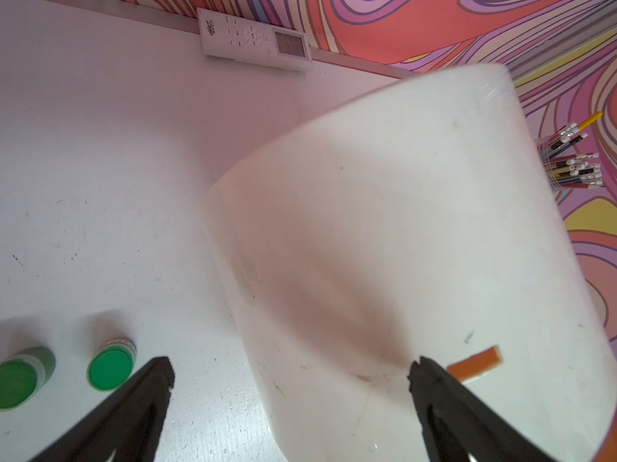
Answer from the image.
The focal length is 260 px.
(1) The green can @ (11,382) is how far from the camera? Tell me briefly.
Solution: The green can @ (11,382) is at a depth of 19.0 cm.
(2) How long is the white remote @ (245,41), as best you can tell? Tell me briefly.
Solution: The real-world length of the white remote @ (245,41) comes to approximately 15.1 cm.
(3) What gripper opening do I need for the white remote @ (245,41)? Tell me briefly.
Solution: From the image, the width of the white remote @ (245,41) is estimated at 5.6 cm.
